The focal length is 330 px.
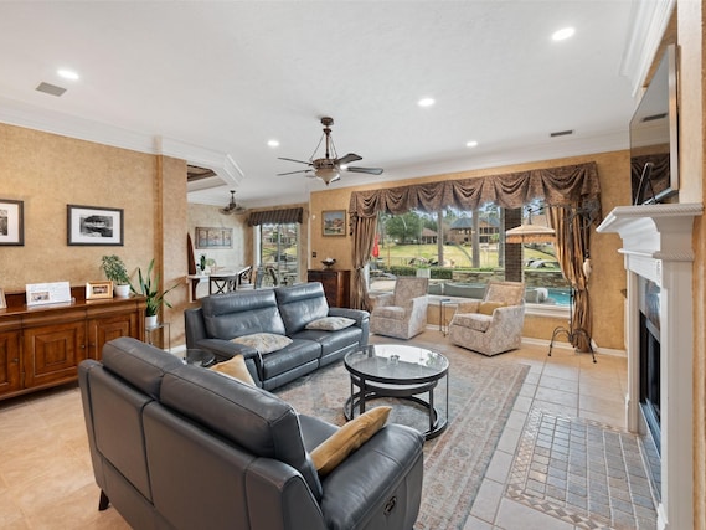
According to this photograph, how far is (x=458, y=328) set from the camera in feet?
15.3

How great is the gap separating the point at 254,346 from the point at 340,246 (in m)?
3.91

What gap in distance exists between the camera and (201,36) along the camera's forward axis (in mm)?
2251

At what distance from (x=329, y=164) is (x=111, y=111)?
238 centimetres

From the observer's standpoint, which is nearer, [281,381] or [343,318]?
[281,381]

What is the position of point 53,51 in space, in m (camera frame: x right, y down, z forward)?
(-2.21, -1.58, 2.38)

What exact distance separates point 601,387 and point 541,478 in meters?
1.89

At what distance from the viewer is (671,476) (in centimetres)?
148

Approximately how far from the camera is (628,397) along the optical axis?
2673mm

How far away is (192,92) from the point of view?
3.04m

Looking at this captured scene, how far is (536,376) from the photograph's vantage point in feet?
12.2

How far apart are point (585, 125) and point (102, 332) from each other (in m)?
5.91

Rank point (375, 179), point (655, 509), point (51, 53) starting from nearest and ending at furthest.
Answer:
point (655, 509)
point (51, 53)
point (375, 179)

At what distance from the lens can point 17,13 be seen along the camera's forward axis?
6.55ft

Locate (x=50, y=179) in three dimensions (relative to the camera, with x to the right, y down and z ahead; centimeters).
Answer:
(-328, -93, 349)

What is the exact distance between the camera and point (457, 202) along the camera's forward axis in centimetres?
536

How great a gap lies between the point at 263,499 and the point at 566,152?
5335 millimetres

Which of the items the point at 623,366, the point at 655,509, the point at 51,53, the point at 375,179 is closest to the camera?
the point at 655,509

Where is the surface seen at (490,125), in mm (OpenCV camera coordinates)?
(1630, -1649, 3998)

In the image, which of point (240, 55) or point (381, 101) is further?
point (381, 101)

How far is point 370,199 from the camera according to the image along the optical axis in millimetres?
6154

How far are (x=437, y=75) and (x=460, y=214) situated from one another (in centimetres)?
317

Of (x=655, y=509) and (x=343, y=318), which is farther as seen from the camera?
(x=343, y=318)
